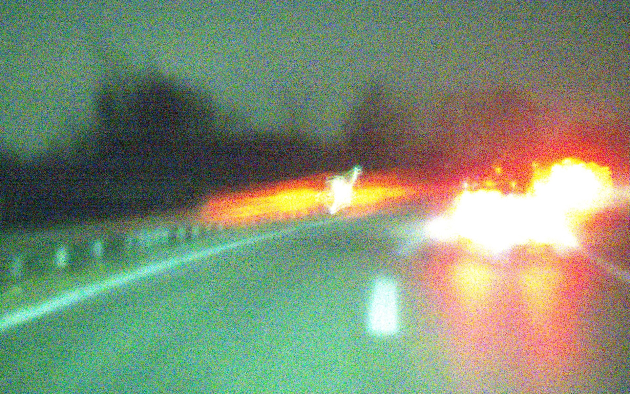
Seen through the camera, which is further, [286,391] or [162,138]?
[162,138]

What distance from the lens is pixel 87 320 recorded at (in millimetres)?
11953

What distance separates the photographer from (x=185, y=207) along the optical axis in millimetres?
37464

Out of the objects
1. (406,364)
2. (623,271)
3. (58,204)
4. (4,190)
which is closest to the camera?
(406,364)

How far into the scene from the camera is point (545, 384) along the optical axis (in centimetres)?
888

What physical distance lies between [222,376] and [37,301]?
4.95 meters

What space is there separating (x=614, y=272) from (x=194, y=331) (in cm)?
1137

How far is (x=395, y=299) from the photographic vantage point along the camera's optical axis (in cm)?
1471

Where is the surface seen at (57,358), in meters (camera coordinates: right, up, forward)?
(-2.17, -1.39, 9.56)

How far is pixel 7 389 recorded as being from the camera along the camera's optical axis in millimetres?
8178

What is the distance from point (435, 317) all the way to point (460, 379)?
13.4ft

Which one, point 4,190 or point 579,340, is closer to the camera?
point 579,340

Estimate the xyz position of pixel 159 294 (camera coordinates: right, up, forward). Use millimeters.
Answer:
(-2071, -1354, 15171)

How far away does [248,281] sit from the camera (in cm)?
1713

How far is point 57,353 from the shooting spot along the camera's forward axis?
9825mm

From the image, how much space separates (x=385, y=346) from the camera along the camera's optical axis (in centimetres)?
1096

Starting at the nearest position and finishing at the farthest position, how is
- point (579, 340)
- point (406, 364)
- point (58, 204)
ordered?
1. point (406, 364)
2. point (579, 340)
3. point (58, 204)

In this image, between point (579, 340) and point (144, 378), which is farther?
point (579, 340)

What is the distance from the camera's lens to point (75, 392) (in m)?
8.14

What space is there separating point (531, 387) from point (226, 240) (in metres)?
18.1

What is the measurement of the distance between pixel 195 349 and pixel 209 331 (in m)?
1.44

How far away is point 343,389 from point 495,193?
12.4 metres

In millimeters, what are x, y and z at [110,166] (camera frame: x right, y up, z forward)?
(-6832, 873, 37854)
